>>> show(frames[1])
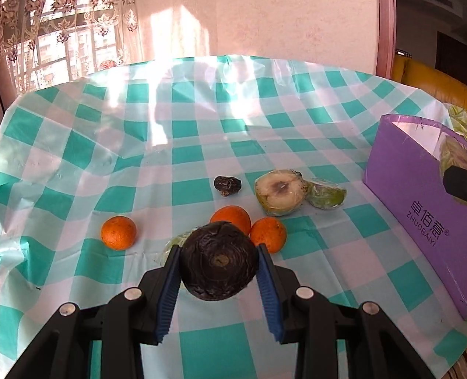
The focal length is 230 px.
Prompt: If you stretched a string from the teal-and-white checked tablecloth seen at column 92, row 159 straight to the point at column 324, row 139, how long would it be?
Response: approximately 47.7 centimeters

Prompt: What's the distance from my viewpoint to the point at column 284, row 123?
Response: approximately 52.6 centimeters

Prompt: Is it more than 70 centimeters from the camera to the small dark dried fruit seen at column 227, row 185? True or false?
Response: false

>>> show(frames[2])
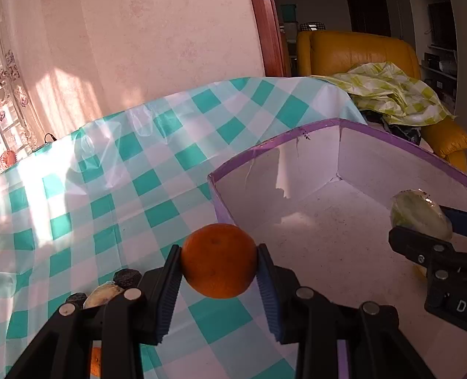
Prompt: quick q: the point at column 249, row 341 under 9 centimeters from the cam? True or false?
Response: false

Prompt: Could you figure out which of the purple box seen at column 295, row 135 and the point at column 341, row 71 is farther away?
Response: the point at column 341, row 71

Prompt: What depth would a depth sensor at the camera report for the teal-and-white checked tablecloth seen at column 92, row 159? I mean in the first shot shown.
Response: approximately 34.4 centimeters

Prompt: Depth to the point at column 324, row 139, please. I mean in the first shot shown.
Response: approximately 47.8 centimeters

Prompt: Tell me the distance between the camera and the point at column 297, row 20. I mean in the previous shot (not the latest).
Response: approximately 73.9 centimeters

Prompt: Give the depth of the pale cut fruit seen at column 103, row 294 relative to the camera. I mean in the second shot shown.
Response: approximately 22.1 centimeters

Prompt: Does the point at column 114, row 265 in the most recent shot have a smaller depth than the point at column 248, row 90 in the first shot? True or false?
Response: true

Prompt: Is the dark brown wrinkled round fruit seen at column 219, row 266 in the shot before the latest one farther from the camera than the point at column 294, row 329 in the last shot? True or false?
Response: true

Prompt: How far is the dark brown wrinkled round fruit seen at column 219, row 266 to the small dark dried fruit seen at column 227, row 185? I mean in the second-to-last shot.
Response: approximately 19.3 centimeters

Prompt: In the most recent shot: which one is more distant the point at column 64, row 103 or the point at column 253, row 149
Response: the point at column 64, row 103

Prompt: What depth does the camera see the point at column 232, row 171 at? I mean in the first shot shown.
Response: approximately 36.8 centimeters

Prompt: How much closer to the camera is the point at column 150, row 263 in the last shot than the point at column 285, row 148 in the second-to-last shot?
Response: 13.2 centimeters

